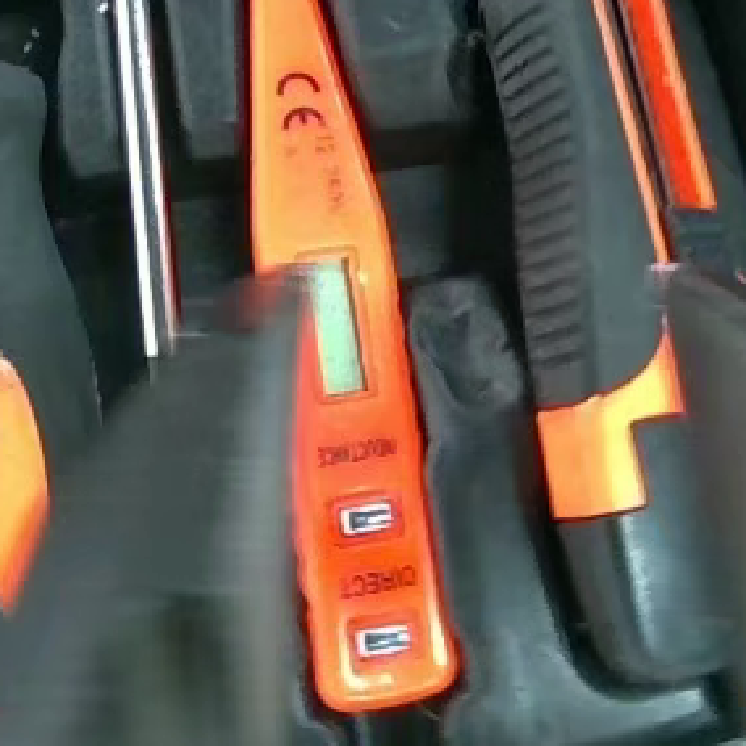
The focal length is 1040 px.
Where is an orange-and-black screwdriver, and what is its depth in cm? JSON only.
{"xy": [587, 198], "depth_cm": 12.2}
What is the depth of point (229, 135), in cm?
13.2
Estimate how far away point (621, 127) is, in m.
0.124
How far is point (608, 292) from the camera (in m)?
0.120
